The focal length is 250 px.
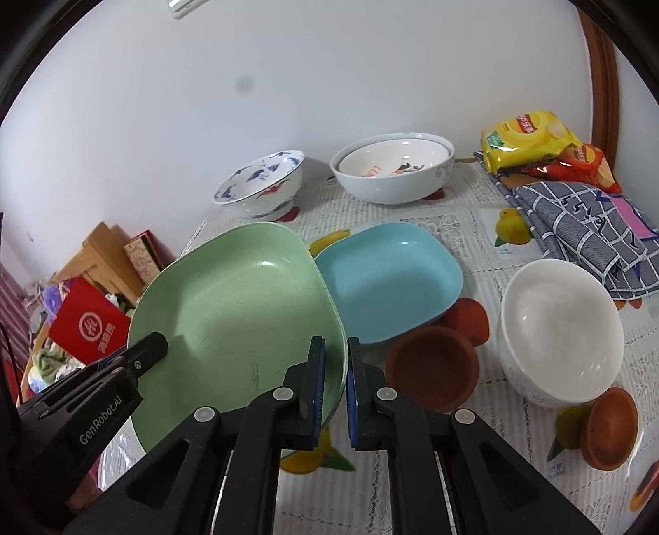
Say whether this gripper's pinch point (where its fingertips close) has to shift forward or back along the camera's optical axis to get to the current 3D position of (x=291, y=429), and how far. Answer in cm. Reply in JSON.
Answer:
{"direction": "back", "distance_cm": 6.5}

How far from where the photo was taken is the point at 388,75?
13.06 inches

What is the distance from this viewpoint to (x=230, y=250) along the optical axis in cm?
16.7

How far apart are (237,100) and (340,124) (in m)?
0.21

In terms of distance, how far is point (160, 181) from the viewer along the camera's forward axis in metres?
0.52

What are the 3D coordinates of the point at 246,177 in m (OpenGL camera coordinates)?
(-0.179, 0.211, -0.465)

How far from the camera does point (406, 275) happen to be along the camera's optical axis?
10.31 inches

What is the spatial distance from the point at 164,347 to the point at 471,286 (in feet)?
0.91

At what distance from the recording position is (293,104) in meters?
0.39

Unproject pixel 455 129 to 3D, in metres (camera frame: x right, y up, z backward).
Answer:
(0.231, 0.289, -0.384)

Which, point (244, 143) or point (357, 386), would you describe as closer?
point (357, 386)

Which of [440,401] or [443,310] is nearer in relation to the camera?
[440,401]

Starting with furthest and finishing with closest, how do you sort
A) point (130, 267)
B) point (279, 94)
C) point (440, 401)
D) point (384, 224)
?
point (130, 267), point (279, 94), point (384, 224), point (440, 401)

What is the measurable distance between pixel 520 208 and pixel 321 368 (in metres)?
0.33

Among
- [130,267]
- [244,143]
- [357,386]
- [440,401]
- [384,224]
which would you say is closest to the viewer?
[357,386]

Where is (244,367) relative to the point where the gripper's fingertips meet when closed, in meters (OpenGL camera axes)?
(-0.054, -0.014, -0.007)

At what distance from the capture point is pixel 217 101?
0.38 metres

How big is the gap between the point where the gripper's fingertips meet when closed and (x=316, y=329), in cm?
1.5

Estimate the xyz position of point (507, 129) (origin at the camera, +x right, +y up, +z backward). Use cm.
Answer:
(28.9, 25.2, -29.4)

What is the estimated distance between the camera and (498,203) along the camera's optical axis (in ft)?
0.99

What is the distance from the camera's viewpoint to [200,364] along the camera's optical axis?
0.14m

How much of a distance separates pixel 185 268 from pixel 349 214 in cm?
26.5

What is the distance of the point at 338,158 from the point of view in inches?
15.40

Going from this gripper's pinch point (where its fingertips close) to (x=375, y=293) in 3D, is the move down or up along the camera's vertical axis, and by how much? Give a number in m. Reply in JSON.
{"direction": "up", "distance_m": 0.024}

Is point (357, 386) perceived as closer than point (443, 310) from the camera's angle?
Yes

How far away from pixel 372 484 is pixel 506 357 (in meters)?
0.13

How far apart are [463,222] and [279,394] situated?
0.30 metres
